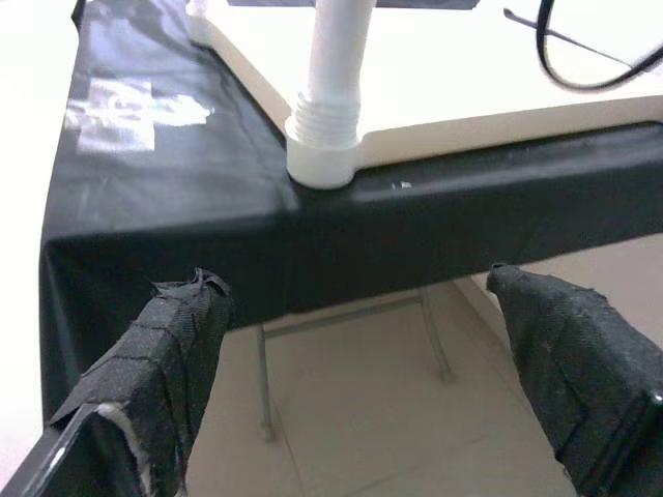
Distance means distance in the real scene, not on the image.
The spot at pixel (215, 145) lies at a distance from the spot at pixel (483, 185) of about 22.5 cm.
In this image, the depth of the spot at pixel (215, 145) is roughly 33.8 cm.
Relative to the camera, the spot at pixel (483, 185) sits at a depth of 35.1 cm.
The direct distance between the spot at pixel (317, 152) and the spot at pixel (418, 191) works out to 9.0 cm.
